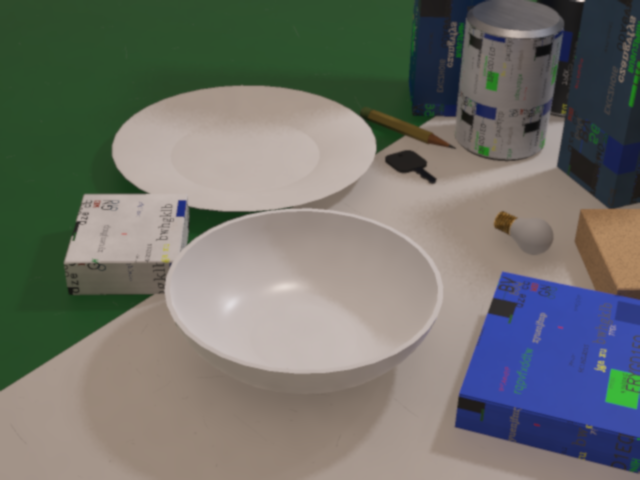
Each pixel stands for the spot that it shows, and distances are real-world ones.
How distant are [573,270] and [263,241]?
0.211 m

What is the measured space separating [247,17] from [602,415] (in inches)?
25.84

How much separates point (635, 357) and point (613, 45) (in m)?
0.244

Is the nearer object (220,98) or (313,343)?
(313,343)

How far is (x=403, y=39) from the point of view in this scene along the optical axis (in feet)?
3.349

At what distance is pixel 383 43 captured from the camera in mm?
1011

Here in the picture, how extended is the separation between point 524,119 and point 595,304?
0.218 meters

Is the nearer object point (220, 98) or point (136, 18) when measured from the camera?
point (220, 98)

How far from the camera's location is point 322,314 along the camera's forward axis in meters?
0.637

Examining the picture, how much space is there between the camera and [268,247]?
660mm

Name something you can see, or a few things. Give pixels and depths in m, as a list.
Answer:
- pencil (403, 127): 0.842 m
- plate (244, 148): 0.815 m

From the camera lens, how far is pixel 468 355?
0.613 metres

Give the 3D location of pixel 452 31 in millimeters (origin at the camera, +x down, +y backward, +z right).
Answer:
(-170, -834, 108)

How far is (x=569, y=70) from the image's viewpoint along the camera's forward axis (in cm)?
85.2

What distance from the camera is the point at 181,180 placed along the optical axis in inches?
30.15

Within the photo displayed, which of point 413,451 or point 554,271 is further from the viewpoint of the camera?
point 554,271

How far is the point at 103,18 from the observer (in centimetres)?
105.2

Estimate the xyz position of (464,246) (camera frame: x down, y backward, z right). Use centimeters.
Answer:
(0.5, -71.1, 10.1)
